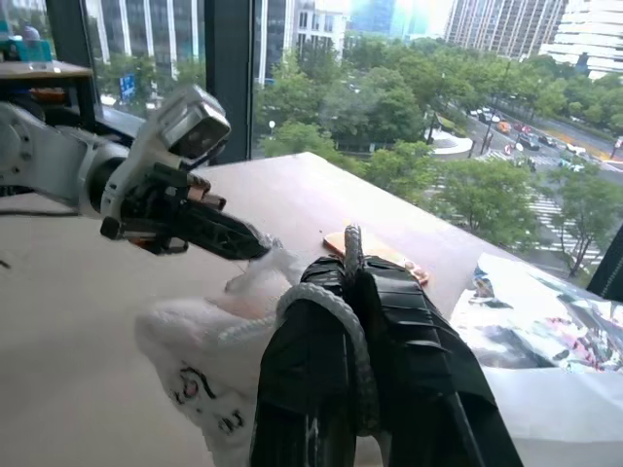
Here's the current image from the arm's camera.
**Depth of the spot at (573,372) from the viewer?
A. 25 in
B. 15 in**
B.

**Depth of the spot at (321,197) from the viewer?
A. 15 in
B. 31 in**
B.

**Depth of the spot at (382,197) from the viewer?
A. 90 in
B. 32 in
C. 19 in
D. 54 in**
B.

